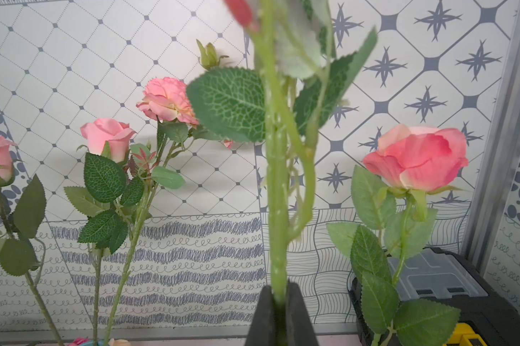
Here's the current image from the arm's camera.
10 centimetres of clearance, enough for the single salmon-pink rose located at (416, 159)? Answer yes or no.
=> yes
